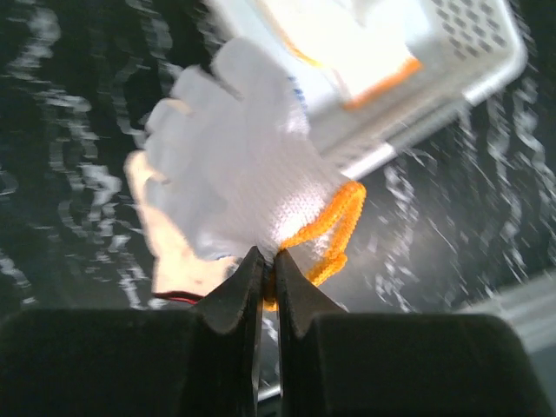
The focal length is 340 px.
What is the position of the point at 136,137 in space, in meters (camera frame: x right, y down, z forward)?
(-0.135, -0.074, 0.340)

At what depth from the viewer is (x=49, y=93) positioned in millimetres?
322

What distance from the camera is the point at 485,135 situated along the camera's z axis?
0.39 metres

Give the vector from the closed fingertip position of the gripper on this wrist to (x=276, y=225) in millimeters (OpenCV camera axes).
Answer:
(3, -13, 1)

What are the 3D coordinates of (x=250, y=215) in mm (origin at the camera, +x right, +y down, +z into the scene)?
(-10, 2, 157)

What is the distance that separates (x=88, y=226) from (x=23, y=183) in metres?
0.07

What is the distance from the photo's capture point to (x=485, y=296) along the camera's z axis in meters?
0.43

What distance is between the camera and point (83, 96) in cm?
32.7

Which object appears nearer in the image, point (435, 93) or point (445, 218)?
point (435, 93)

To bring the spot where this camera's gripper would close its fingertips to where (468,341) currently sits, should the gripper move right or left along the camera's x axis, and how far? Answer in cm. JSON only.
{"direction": "right", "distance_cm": 1.9}

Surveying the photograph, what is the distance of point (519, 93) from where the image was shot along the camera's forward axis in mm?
386

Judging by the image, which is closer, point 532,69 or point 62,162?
point 62,162

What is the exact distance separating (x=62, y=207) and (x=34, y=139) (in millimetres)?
70

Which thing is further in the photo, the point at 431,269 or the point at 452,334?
the point at 431,269

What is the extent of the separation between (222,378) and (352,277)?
364mm

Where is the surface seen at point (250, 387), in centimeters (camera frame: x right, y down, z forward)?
(-0.4, 3.7, 7.0)

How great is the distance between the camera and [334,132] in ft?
1.18

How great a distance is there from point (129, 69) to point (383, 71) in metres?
0.25

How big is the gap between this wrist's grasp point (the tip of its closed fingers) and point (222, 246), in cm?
2.9

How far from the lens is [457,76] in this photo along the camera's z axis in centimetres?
33.1

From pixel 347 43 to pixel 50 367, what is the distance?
1.216ft

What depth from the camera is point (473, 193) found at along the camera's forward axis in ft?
1.32

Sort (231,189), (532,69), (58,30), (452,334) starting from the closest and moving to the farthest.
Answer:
1. (452,334)
2. (231,189)
3. (58,30)
4. (532,69)

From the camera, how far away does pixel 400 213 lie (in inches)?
15.46

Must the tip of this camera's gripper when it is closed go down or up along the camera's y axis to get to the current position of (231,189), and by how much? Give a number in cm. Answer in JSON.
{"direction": "up", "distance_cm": 2.9}

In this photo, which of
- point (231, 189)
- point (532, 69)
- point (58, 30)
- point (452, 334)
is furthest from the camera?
point (532, 69)

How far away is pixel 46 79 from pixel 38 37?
0.121ft
